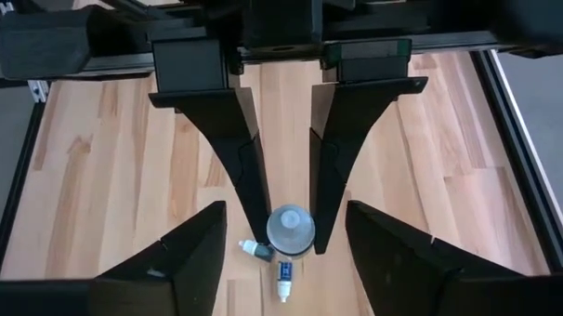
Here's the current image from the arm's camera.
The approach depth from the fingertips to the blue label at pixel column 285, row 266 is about 21.4 cm.
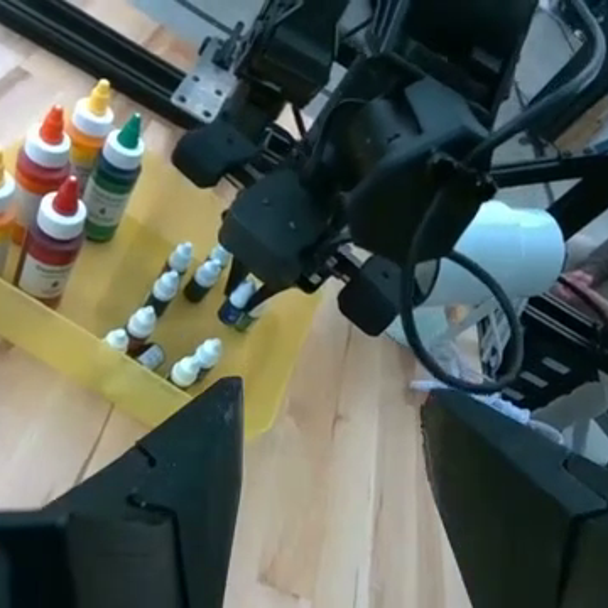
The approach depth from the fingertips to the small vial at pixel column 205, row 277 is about 33.5 cm.
